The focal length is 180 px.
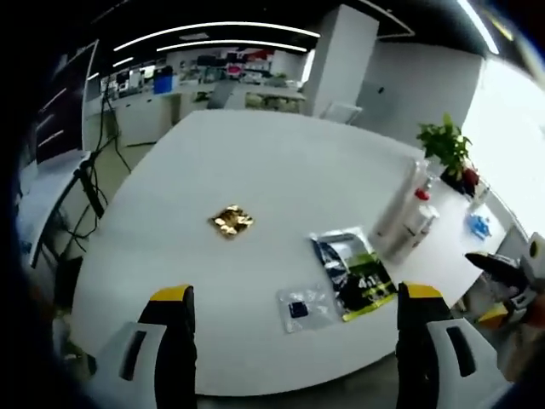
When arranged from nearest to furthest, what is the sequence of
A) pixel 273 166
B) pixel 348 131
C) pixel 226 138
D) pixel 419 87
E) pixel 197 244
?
1. pixel 197 244
2. pixel 273 166
3. pixel 226 138
4. pixel 348 131
5. pixel 419 87

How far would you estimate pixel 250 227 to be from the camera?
30.4 centimetres

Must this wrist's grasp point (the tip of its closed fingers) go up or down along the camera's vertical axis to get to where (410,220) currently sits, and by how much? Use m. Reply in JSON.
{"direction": "up", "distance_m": 0.034}

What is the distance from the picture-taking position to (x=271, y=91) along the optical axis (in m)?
2.06

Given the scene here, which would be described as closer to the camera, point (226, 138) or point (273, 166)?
point (273, 166)

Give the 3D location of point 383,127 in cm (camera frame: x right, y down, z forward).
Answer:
(155.2, -137.9, 250.3)

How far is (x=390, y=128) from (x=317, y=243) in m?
2.95

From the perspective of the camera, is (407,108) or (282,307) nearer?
(282,307)

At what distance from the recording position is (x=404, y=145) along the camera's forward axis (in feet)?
3.96

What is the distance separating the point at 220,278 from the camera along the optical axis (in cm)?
22.5

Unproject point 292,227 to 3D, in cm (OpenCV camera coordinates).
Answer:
(0.3, 3.2, 32.1)

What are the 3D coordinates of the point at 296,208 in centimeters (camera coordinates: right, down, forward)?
(1.2, -0.3, 36.3)

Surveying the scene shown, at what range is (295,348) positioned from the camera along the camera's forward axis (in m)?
0.17

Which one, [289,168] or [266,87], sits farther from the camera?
[266,87]

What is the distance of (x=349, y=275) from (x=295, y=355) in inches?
5.84

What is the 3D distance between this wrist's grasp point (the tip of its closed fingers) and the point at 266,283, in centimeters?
12.5

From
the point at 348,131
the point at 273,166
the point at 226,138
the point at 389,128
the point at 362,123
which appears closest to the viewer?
the point at 273,166

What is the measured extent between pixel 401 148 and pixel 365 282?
1188mm

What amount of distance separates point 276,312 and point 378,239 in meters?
0.23

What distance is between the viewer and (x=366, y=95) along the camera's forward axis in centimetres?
262.7

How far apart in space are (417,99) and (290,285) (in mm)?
2956

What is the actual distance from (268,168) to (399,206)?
12.84 inches

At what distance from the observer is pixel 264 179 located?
417mm

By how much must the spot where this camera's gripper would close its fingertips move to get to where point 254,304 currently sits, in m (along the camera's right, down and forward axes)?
(-0.044, 0.071, 0.083)

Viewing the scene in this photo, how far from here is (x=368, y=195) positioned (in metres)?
0.46

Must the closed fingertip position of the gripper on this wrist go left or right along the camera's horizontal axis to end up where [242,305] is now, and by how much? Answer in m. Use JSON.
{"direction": "left", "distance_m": 0.060}

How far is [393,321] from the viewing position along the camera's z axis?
0.681 ft
